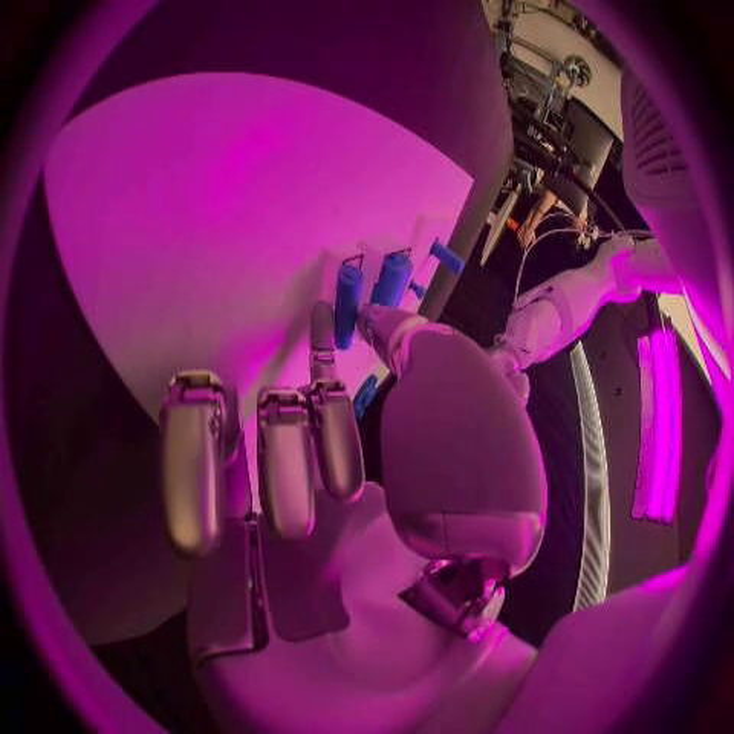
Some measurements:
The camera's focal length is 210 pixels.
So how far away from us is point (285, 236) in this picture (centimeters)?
8.3 cm
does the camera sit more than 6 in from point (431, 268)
yes
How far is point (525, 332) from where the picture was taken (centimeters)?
30.5 cm
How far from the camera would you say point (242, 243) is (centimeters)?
6.9 cm
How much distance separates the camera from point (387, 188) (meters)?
0.117 m
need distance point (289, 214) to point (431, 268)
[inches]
10.4 in
